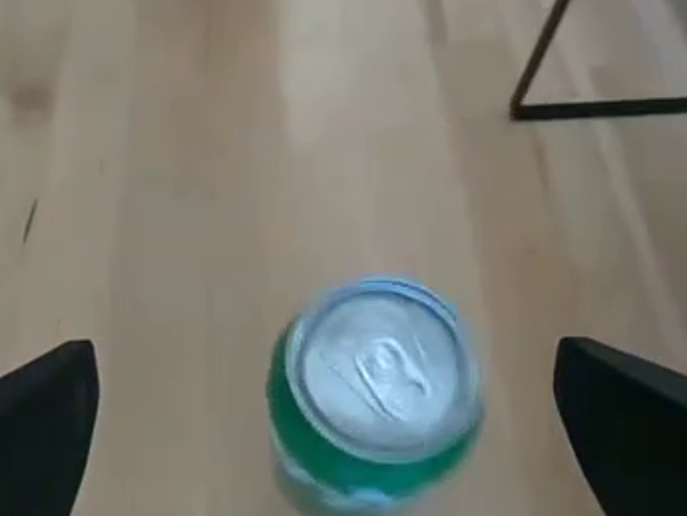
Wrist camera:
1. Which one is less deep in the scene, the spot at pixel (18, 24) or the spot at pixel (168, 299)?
The spot at pixel (168, 299)
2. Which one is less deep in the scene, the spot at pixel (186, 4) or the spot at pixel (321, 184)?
The spot at pixel (321, 184)
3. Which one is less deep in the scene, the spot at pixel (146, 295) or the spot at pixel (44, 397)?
The spot at pixel (44, 397)
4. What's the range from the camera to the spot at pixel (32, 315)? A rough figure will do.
31 cm
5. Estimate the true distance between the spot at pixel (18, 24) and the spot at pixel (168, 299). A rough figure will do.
24 cm
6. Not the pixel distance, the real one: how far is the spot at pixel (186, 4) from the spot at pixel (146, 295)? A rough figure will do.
22 cm
